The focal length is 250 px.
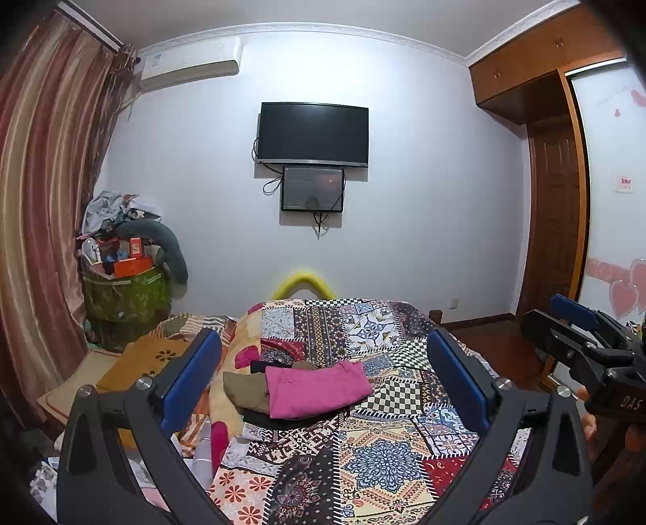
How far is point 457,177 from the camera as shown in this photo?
171.5 centimetres

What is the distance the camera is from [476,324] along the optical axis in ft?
6.589

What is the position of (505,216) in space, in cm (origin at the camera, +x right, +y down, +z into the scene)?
(169.8, -40.9, 184.6)

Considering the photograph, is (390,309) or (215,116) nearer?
(390,309)

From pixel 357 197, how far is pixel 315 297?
0.751 meters

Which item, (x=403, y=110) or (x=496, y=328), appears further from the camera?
(x=496, y=328)

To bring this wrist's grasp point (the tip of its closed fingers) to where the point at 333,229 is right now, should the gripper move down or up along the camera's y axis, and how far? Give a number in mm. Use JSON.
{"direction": "up", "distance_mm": 242}

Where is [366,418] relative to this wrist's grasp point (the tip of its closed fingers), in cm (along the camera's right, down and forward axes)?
(9.1, 30.4, 32.0)

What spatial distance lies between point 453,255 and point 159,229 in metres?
2.203

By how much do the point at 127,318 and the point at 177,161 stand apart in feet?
3.685

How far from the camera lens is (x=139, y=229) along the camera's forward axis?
127.8 cm

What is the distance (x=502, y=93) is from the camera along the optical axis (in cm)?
124.6

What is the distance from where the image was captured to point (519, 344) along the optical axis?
5.192ft

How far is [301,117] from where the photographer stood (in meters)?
1.443

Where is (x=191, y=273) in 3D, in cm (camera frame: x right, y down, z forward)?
(-95.8, 9.2, 161.5)

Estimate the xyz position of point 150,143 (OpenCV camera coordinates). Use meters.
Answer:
(-1.325, -0.887, 1.394)

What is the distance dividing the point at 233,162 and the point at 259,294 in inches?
36.87

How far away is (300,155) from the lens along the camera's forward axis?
1.493 m

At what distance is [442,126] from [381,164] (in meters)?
0.675

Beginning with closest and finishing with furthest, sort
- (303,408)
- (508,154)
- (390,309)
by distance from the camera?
(303,408) → (390,309) → (508,154)

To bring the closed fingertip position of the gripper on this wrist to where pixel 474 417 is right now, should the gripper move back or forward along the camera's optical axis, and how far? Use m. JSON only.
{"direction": "back", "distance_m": 0.050}

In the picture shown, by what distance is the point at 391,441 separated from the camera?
14.24 inches

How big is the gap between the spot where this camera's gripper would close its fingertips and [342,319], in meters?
0.843

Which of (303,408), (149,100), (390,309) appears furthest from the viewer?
(149,100)

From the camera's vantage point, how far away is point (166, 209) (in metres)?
1.511

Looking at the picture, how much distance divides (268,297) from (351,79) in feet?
5.653

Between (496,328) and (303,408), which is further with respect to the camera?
(496,328)
